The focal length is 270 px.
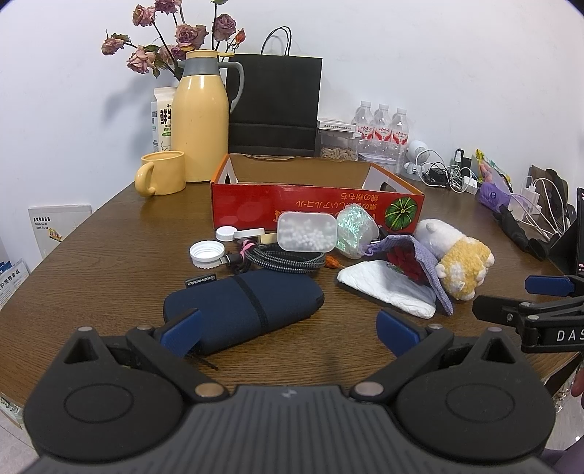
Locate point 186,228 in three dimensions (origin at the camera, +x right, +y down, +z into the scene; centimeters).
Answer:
(-15.5, -2.2, 38.9)

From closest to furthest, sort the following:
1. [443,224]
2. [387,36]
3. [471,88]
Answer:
[443,224], [387,36], [471,88]

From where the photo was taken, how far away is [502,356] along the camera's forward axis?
0.222ft

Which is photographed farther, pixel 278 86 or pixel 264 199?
pixel 278 86

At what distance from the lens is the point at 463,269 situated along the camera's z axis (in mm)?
252

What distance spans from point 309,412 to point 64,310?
0.29 meters

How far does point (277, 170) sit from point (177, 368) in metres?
0.54

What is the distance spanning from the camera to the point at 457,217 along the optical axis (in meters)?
0.55

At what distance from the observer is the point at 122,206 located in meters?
0.45

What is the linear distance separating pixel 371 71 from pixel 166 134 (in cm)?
64.2

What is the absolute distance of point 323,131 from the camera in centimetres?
67.9

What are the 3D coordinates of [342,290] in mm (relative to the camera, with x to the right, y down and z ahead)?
(57, 51, 288)

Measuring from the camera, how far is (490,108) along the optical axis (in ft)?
2.49

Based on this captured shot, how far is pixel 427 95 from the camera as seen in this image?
75.0cm

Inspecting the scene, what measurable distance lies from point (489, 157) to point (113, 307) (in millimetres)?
1253

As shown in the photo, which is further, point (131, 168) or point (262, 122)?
point (131, 168)

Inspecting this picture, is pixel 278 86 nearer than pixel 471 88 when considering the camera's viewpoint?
Yes

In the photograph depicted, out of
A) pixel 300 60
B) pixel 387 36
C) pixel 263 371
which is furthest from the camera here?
pixel 387 36

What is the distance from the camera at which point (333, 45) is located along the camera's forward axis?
0.67m

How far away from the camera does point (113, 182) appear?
81.6 centimetres

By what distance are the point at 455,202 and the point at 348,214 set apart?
505 millimetres

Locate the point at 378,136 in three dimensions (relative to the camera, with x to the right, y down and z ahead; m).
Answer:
(0.276, -0.332, 0.773)

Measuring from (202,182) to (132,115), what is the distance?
1.470 ft
